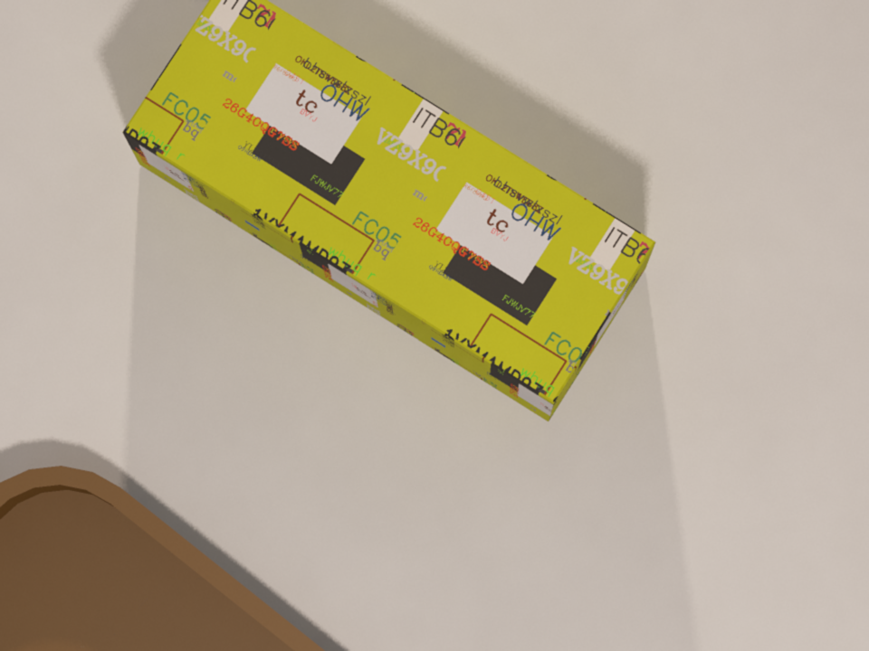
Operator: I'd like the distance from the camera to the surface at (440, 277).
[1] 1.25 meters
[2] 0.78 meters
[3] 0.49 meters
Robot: 1
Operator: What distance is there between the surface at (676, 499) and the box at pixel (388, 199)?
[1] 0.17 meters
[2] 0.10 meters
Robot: 1
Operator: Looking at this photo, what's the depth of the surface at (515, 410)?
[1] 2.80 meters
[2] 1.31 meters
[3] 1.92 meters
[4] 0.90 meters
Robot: 2
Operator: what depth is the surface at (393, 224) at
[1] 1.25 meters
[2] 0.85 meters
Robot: 1
